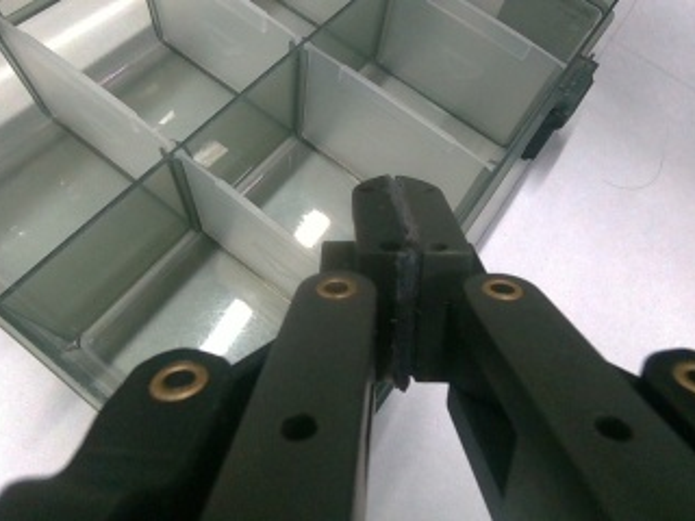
> I want to know how far the point at (111, 261) is from the point at (394, 396). (in inches) Return JSON.
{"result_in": 3.3}
> distance from camera to the dividers at (74, 103) in inches? Return JSON.
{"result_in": 5.2}
> What's the camera depth reading for the point at (16, 42) in inches? Return JSON.
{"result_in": 4.8}
